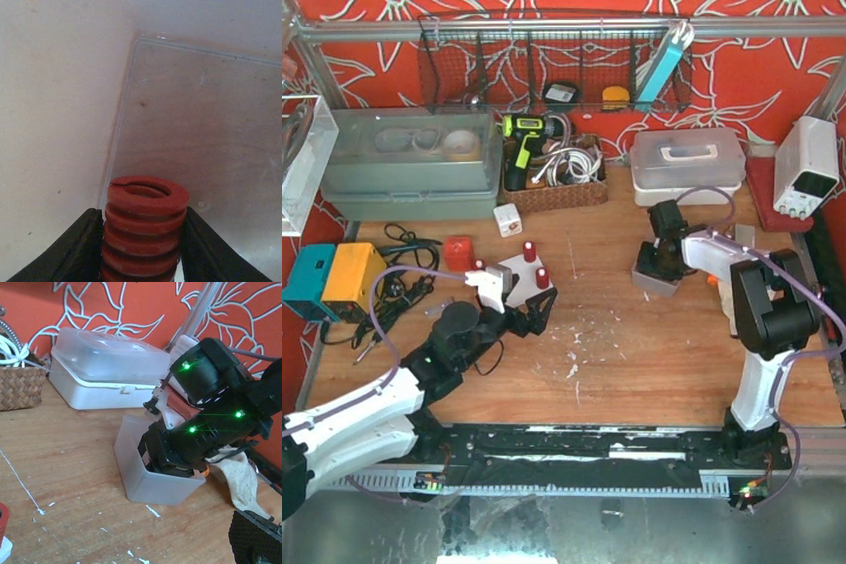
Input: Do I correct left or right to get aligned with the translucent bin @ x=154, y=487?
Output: right
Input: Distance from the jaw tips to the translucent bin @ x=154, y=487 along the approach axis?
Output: about 23.1 cm
